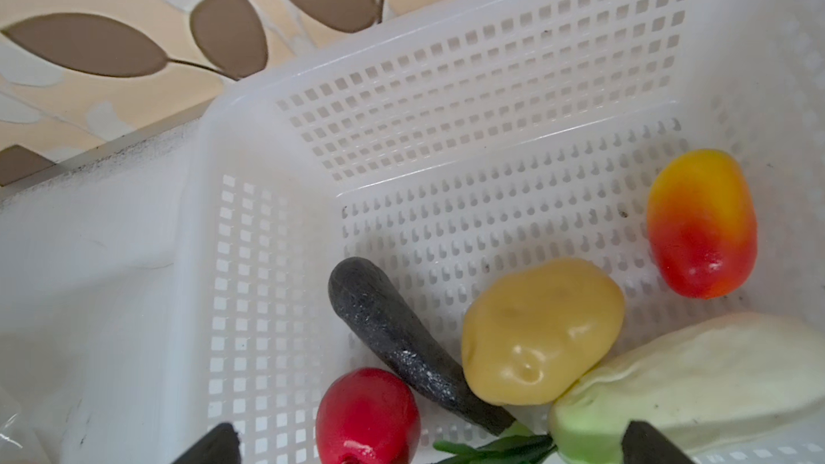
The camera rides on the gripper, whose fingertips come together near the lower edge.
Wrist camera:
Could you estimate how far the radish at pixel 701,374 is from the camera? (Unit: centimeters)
17.7

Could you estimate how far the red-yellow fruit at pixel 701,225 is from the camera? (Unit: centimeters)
19.8

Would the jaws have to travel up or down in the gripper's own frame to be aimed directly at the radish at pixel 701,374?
down

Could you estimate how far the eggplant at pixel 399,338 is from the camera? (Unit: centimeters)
23.3

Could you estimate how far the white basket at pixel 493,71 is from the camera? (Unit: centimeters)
24.1

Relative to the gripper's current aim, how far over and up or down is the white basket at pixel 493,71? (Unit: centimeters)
right by 4.1, up by 6.0

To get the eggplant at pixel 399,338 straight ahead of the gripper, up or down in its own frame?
down

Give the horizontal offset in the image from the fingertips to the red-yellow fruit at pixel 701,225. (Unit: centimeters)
right by 14.1

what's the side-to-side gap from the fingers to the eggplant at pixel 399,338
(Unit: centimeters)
left by 1.8

